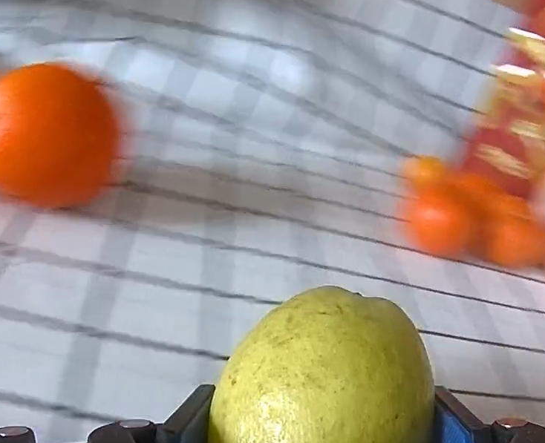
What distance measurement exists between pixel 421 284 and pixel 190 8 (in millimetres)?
268

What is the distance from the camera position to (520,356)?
0.26 m

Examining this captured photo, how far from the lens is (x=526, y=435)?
0.09m

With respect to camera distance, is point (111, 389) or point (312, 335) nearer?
point (312, 335)

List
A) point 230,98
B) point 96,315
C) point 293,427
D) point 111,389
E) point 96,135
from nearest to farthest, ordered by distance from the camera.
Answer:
point 293,427 < point 111,389 < point 96,315 < point 96,135 < point 230,98

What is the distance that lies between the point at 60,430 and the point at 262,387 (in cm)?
8.5

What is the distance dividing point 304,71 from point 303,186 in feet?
0.34

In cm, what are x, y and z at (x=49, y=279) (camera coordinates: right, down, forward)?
(-9.2, 2.2, 21.5)

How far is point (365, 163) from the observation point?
434 millimetres

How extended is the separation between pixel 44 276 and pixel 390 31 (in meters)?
0.38

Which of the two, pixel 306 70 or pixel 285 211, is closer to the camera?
pixel 285 211

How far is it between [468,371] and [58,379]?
0.18 meters

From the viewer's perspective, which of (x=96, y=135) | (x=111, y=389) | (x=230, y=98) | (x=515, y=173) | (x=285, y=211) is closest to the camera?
(x=111, y=389)

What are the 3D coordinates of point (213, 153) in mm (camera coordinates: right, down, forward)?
(-40, -46, 368)

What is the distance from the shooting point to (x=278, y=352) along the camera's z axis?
114 mm

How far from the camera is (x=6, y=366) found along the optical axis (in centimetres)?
17.0

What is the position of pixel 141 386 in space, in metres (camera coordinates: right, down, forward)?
(-0.046, 0.056, 0.182)

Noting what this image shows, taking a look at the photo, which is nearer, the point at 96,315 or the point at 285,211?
the point at 96,315

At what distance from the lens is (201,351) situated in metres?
0.21

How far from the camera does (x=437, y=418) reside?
116mm

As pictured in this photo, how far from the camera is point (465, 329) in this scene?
0.27 metres

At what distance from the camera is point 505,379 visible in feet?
0.80

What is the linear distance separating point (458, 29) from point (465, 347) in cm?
32.7
